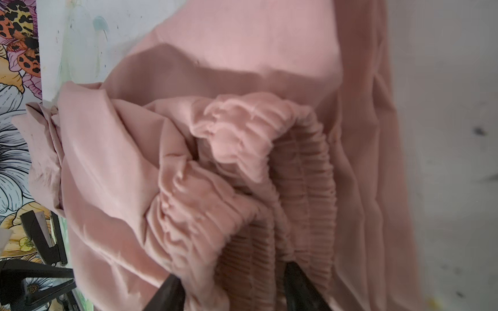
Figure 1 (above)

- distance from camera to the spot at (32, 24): 18.1in
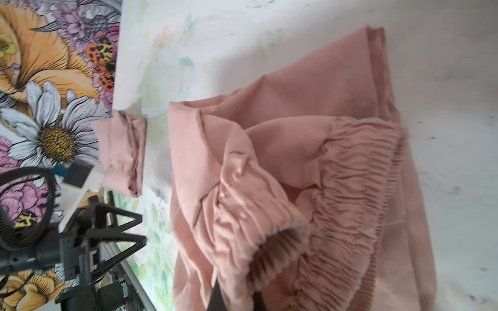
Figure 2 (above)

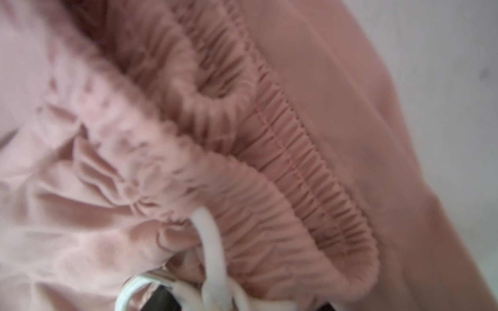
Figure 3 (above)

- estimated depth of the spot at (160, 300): 2.6in
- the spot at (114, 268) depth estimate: 3.1in
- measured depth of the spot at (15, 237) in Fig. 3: 3.0in
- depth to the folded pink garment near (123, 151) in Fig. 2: 19.6in
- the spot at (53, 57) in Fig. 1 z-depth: 15.0in
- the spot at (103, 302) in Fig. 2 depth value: 16.6in
